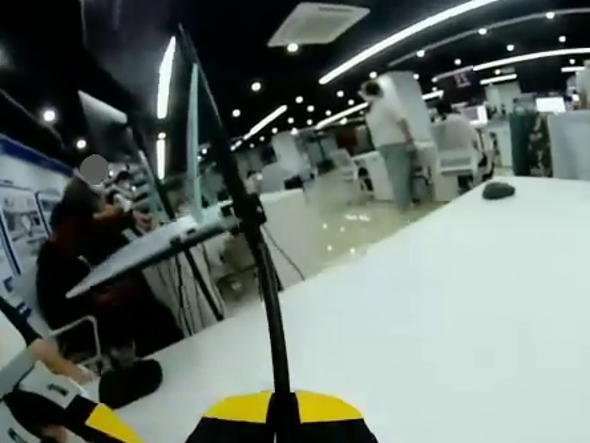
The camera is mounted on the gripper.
In camera coordinates, the spot at (371, 401) has a depth of 19.0 centimetres.
From the lens, the spot at (315, 117) is about 494.7 centimetres away.
Of the spot at (460, 402) and the spot at (409, 164), the camera is closer to the spot at (460, 402).
In the depth comparison of the spot at (484, 386) and the spot at (415, 96), the closer one is the spot at (484, 386).
The camera is separated from the spot at (408, 293) by 33.5 centimetres.
Straight-line distance, the spot at (460, 402) to the spot at (415, 96): 454.0 centimetres.
The segment joining the spot at (408, 293) and the spot at (409, 164) has a length of 346.6 centimetres.
